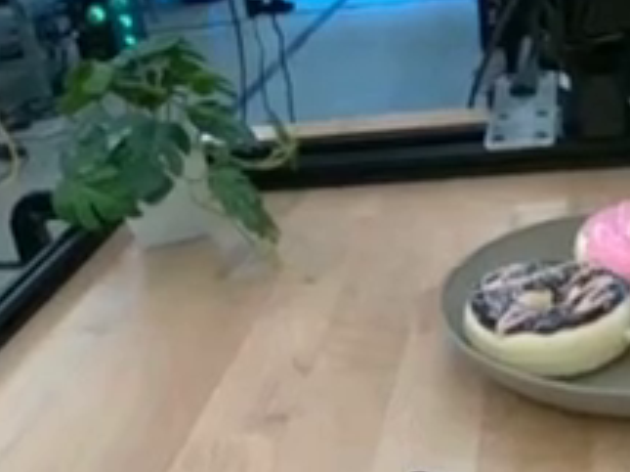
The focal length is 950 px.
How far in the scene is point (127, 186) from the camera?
24.55 inches

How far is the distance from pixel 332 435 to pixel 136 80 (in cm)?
33.3

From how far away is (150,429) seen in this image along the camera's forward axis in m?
0.471

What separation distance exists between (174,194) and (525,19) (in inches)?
11.69

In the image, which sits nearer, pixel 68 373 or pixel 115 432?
pixel 115 432

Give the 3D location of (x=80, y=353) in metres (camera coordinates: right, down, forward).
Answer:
(-0.140, 0.070, 0.558)

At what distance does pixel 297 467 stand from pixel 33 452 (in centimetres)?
14.2

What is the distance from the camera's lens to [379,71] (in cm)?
360.1

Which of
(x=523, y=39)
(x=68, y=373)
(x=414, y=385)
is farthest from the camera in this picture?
(x=523, y=39)

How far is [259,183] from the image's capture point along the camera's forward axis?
0.752 m

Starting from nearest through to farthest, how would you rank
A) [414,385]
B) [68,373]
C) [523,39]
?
[414,385] → [68,373] → [523,39]

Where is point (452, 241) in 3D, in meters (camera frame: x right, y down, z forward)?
(0.088, 0.005, 0.617)

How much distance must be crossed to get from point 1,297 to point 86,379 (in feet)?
0.405

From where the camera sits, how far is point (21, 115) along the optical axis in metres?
4.426

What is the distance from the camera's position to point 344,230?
663 millimetres

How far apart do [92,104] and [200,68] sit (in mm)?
83

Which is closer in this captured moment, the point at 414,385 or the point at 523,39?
the point at 414,385

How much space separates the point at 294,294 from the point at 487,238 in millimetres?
131

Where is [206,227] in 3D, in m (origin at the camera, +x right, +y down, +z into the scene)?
(-0.076, -0.005, 0.663)

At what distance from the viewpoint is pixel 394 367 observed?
488mm

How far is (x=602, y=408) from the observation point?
1.344 ft

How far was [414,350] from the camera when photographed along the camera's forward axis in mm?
500
